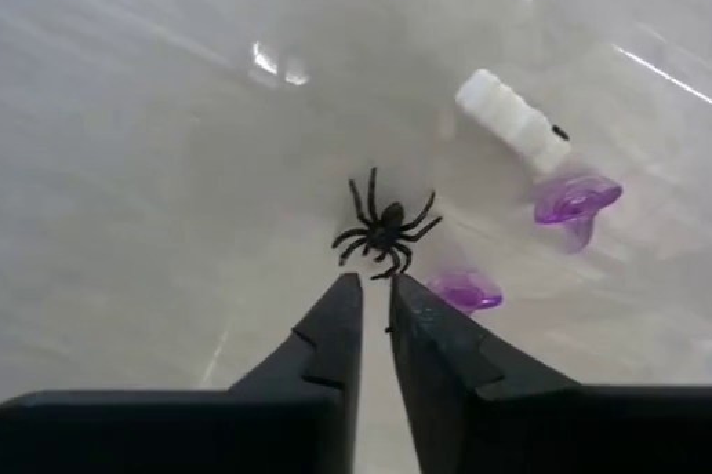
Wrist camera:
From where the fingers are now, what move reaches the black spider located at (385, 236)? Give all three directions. Right 0.3 cm, then up 0.4 cm, then forward 3.1 cm.
